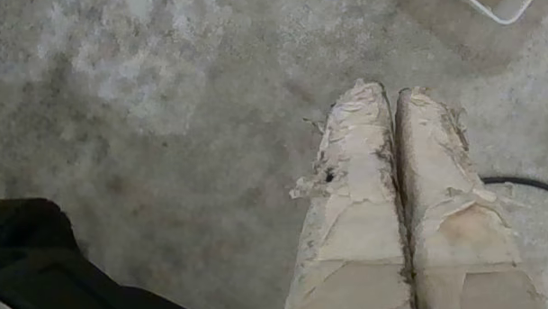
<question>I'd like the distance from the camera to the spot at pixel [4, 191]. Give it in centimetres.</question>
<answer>60.3</answer>
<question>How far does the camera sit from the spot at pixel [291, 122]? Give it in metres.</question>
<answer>0.541</answer>
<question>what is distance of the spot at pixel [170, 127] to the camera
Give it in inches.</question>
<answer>22.1</answer>
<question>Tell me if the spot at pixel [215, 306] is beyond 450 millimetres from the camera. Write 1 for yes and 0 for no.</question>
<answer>1</answer>
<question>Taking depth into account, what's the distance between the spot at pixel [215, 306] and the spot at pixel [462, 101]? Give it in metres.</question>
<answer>0.308</answer>
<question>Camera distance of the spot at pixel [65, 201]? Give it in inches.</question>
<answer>23.3</answer>
